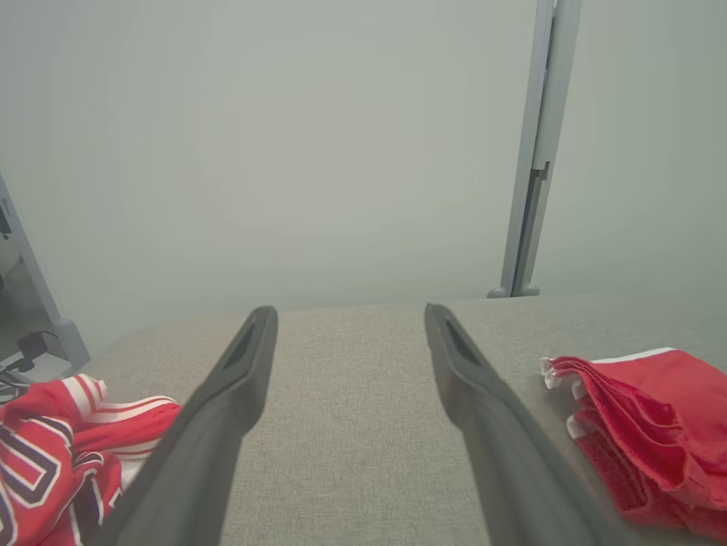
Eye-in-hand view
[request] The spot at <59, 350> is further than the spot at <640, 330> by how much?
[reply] 0.659 m
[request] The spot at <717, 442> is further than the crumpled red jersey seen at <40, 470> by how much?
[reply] 0.053 m
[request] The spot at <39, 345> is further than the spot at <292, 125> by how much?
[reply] 0.398 m
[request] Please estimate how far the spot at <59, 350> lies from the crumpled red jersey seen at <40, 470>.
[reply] 1.182 m
